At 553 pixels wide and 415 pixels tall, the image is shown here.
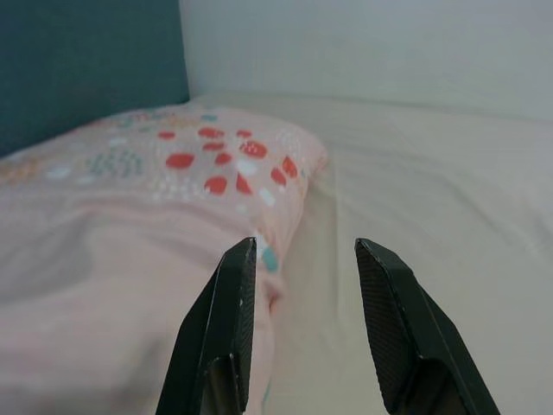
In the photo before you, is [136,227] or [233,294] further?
[136,227]

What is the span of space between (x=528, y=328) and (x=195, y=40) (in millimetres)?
833

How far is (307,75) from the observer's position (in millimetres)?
849

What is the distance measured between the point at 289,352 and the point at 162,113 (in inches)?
14.00

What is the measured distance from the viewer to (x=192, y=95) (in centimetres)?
90.4

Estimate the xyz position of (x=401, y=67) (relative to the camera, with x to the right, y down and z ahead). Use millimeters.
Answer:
(289, -320, 819)

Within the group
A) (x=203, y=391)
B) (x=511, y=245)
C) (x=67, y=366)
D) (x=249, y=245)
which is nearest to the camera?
(x=203, y=391)

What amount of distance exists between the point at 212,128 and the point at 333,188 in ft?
0.670

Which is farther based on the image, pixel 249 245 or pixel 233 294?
pixel 249 245

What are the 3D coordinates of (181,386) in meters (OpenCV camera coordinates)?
(-0.017, 0.033, 0.064)

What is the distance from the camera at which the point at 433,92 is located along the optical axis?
838 millimetres

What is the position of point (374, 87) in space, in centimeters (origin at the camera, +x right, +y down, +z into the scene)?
(23.4, -28.1, 84.7)

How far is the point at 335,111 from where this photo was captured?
80.6 cm

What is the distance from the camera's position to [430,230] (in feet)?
1.528

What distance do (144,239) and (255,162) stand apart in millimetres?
162

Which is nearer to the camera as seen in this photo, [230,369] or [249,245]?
[230,369]

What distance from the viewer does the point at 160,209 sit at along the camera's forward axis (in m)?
0.301

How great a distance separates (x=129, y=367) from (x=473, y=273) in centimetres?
36.9

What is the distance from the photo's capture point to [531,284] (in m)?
0.394

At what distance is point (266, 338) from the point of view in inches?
11.03

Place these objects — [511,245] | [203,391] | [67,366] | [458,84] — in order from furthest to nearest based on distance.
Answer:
[458,84] → [511,245] → [67,366] → [203,391]

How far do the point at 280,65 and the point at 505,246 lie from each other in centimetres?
62.3

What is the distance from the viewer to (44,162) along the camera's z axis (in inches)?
13.58
